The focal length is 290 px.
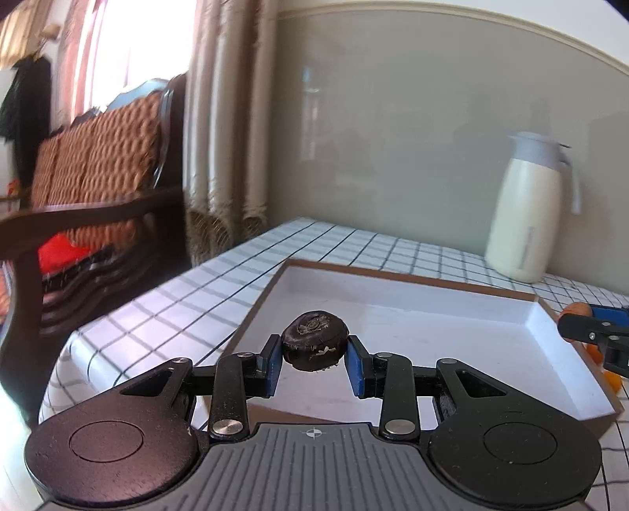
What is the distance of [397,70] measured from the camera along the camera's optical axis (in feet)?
1.685

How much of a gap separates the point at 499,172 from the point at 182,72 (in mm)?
812

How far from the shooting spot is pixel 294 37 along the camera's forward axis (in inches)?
22.21

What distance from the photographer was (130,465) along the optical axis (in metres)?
0.041

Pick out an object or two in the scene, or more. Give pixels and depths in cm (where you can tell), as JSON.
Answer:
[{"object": "orange-brown fruit", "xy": [577, 310]}, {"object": "dark brown round fruit", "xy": [315, 340], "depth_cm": 13.2}, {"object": "white tray", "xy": [433, 326], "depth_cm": 31.2}]

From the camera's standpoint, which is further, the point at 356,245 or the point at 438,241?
the point at 438,241

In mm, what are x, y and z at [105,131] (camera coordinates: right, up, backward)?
(-738, 493, -753)

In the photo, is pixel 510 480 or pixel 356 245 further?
pixel 356 245

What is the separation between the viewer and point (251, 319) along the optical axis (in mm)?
241

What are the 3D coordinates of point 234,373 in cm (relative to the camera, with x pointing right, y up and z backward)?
(-2.6, -3.3, -8.8)

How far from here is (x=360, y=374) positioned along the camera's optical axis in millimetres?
104

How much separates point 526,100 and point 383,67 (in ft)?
1.064

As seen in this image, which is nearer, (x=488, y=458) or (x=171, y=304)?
(x=488, y=458)

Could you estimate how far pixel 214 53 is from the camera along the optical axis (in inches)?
19.93

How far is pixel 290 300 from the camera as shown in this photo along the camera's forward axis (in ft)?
1.104

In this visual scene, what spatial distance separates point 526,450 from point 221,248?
0.689 m

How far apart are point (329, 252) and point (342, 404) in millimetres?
328

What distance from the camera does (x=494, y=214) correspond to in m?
0.486
